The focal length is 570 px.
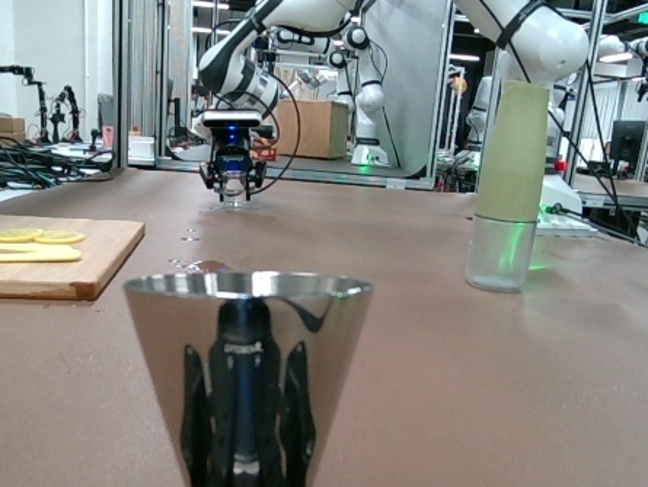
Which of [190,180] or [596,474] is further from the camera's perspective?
[190,180]

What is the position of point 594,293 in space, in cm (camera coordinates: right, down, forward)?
(32.5, 6.1, 68.9)

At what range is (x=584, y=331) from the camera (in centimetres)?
54.2

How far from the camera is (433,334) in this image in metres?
0.49

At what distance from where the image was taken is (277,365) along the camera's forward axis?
0.10 metres

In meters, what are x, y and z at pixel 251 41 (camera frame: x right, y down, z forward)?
(-0.163, -0.446, 1.265)

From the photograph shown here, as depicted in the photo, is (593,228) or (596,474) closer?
(596,474)

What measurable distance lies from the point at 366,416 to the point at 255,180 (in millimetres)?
919

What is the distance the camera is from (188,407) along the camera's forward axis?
98 millimetres

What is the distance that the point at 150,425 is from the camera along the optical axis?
11.87 inches

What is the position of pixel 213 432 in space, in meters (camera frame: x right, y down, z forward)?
(-0.020, 0.033, 0.097)

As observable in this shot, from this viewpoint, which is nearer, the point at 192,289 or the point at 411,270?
the point at 192,289

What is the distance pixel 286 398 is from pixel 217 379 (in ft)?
0.04

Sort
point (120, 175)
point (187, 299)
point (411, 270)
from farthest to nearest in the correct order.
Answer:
point (120, 175) > point (411, 270) > point (187, 299)

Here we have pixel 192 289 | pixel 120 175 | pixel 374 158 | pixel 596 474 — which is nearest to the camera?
pixel 192 289

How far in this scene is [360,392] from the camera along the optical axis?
1.205 feet

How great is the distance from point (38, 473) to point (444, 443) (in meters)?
0.21

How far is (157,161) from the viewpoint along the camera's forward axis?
2.32 metres

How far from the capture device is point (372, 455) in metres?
0.29

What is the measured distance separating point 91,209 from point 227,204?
286mm

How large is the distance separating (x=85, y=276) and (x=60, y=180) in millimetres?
977

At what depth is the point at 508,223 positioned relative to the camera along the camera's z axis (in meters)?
0.65

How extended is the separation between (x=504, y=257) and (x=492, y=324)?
0.14 metres
